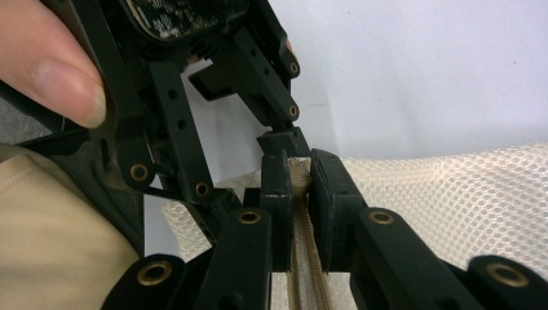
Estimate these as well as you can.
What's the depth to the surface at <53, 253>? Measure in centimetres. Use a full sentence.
Measured from the camera, the surface at <53, 253> is 20.5 centimetres away.

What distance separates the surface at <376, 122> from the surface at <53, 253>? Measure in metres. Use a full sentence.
As the crow flies, the surface at <376, 122> to the surface at <53, 253> is 0.249 metres.

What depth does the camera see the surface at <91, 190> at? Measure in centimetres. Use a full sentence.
The z-distance from the camera to the surface at <91, 190> is 25.0 centimetres.

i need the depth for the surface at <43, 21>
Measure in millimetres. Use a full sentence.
The camera is separated from the surface at <43, 21> by 76 millimetres.

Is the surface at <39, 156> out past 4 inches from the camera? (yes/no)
yes

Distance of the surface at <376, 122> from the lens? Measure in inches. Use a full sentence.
The camera is separated from the surface at <376, 122> by 7.3 inches.

